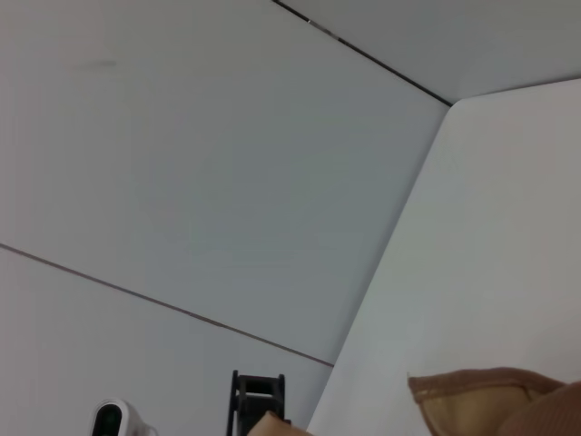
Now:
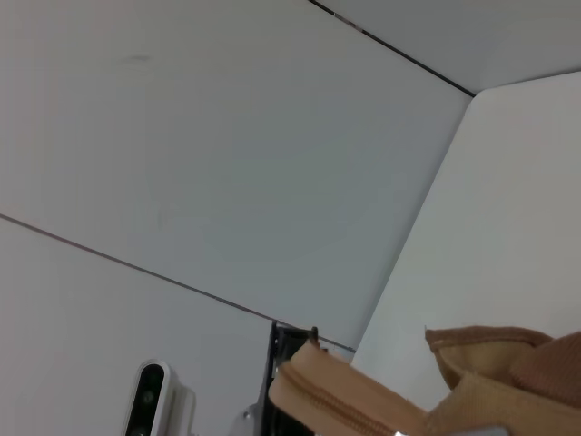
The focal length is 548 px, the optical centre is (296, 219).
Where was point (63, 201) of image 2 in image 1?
[23, 214]
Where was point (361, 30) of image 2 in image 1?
[337, 38]
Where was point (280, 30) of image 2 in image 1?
[253, 36]
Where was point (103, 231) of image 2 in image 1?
[67, 245]
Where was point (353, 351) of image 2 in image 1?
[331, 365]
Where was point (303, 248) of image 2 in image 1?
[279, 261]
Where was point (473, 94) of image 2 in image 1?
[450, 104]
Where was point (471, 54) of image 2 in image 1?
[449, 63]
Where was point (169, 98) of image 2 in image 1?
[137, 106]
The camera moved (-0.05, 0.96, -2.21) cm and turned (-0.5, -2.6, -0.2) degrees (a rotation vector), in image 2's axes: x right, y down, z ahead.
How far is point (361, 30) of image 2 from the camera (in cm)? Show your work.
Match in image 1: (337, 38)
Lens distortion: small
With the camera's turn undone = (337, 38) rotated by (0.5, 2.6, 0.2) degrees = (363, 32)
Disparity in x = 363 − 361 = 2 px, too small to triangulate
Estimated depth ≈ 70.8 cm
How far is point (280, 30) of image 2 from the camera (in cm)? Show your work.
Match in image 1: (253, 36)
Lens distortion: small
With the camera's turn undone = (253, 36) rotated by (0.5, 2.6, 0.2) degrees = (279, 31)
Disparity in x = 279 − 280 = -1 px, too small to triangulate
Estimated depth ≈ 68.2 cm
